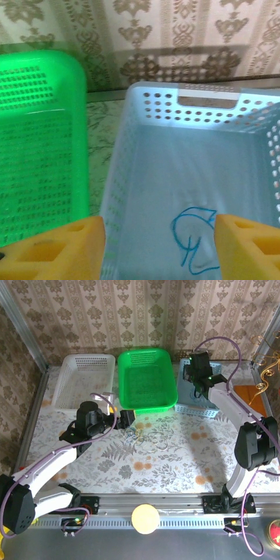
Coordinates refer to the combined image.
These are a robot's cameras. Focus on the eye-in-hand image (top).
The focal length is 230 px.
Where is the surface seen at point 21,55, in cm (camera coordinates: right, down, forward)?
(-16.4, -11.7, 32.6)

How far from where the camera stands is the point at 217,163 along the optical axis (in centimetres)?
32.0

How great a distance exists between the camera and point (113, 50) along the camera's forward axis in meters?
0.36

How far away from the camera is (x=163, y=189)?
0.31 m

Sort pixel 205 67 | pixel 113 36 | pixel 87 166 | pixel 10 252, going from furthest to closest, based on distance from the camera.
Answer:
pixel 205 67 → pixel 113 36 → pixel 87 166 → pixel 10 252

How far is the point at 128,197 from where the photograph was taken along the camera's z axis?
307 millimetres

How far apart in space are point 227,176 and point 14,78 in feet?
1.10

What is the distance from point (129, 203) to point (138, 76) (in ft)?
0.74

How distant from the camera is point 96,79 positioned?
410mm

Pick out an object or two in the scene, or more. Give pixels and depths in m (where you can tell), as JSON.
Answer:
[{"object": "blue basket", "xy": [207, 102], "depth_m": 0.302}, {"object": "blue cable", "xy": [190, 249]}]

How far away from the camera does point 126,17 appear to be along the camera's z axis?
31.4 cm

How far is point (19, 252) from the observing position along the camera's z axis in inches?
2.61

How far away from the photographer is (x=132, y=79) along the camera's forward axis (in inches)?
16.35

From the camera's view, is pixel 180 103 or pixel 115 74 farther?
pixel 115 74

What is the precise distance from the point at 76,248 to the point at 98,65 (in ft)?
1.17

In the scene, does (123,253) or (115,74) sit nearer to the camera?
(123,253)

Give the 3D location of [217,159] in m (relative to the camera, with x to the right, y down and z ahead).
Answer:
(0.112, 0.029, 0.323)

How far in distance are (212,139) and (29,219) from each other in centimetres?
27.8
